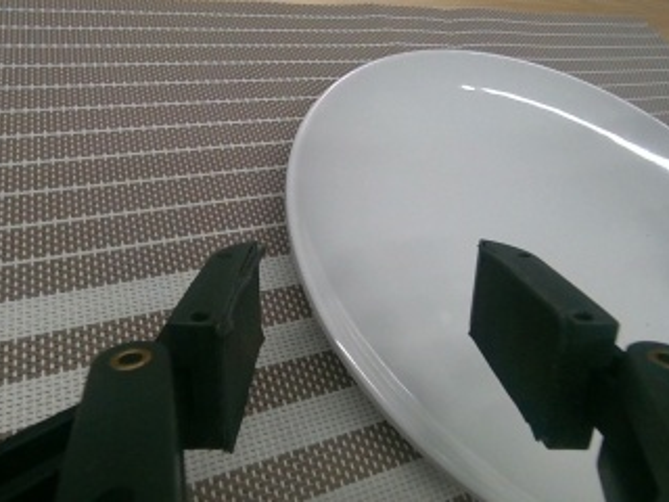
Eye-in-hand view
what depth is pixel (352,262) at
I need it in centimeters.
14.1 centimeters
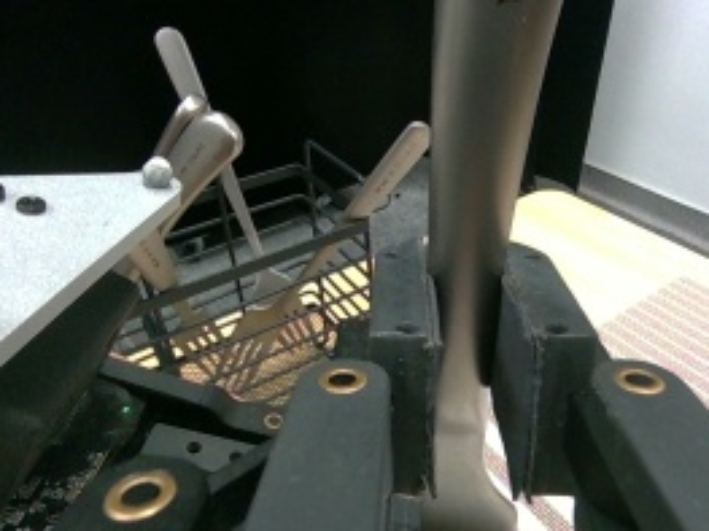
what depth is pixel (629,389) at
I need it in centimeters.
6.9 centimeters
